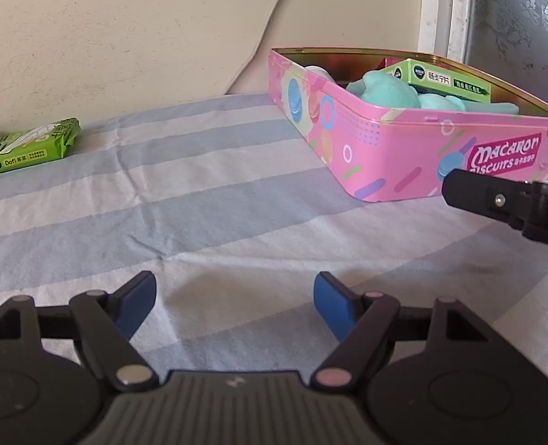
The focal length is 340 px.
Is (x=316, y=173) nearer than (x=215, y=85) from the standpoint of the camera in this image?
Yes

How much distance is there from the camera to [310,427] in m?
0.051

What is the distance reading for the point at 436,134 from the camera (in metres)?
0.214

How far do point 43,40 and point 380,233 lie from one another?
1.406ft

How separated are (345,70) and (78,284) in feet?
1.532

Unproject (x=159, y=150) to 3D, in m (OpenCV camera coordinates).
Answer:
(-0.108, -0.068, 0.302)

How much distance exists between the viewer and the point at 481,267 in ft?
0.612

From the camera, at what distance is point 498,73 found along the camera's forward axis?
1.620 feet

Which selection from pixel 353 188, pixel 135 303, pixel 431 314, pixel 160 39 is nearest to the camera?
pixel 431 314

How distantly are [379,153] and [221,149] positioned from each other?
0.149m

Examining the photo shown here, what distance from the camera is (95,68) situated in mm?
358

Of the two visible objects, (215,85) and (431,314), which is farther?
(215,85)

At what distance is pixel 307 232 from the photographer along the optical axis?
21.3cm

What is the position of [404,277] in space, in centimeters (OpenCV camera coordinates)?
(7.5, 3.2, 18.2)

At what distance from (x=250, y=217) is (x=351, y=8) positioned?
0.456m

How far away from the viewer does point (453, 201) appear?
147 millimetres

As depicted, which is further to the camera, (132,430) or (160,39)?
(160,39)

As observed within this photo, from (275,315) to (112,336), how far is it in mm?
100

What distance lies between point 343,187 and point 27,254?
232mm

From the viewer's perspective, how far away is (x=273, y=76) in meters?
0.416

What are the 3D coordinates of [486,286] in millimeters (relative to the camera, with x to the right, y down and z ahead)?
(130, 40, 174)

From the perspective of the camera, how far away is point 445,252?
19.8cm

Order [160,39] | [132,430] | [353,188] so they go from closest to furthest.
[132,430], [353,188], [160,39]
